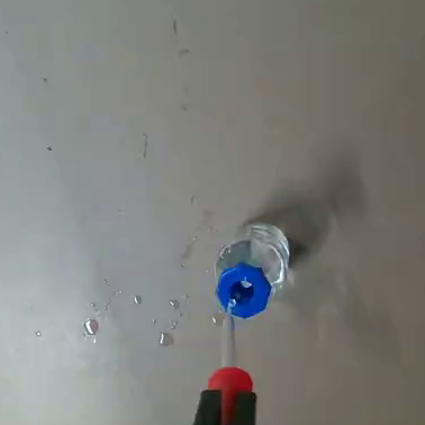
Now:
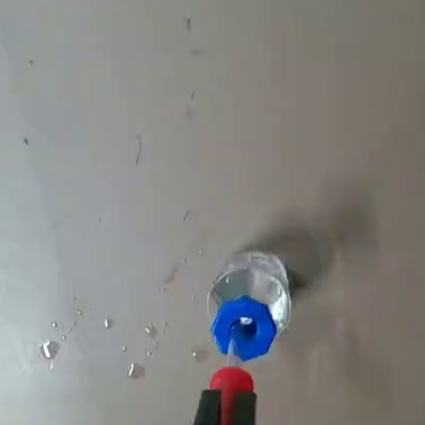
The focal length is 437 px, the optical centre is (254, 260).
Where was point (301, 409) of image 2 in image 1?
[314, 363]
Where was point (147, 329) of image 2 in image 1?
[172, 302]
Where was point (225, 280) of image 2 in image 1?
[227, 251]
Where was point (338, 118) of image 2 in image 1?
[319, 95]
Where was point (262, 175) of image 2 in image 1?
[256, 155]
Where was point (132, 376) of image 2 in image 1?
[162, 344]
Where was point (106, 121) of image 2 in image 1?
[114, 123]
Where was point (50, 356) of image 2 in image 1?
[92, 333]
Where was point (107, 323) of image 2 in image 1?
[136, 300]
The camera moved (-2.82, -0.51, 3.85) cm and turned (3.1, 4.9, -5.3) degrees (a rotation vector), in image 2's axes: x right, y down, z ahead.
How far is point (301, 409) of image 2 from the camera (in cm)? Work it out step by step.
Same point in image 1: (314, 363)
Lens distortion: small
Corrected for the turn = (314, 363) rotated by (-3.1, -4.9, 5.3) degrees = (266, 391)
Shift in x = 266 − 301 = -35 px
Pixels from centre = 266 − 254 = 12 px
Depth = (focal length × move right − pixels from centre × move ahead) / shift = (437 × (-2.82) − 12 × 3.85) / (-35) = (-1232.34 − 46.2) / (-35) = -1278.54 / (-35) = 36.5 cm
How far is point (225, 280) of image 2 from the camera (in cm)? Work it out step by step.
Same point in image 1: (227, 251)
Lens distortion: small
Corrected for the turn = (227, 251) rotated by (-3.1, -4.9, 5.3) degrees = (189, 270)
Shift in x = 189 − 225 = -36 px
Pixels from centre = 189 − 254 = -65 px
Depth = (focal length × move right − pixels from centre × move ahead) / shift = (437 × (-2.82) − (-65) × 3.85) / (-36) = (-1232.34 − (-250.25)) / (-36) = -982.09 / (-36) = 27.3 cm
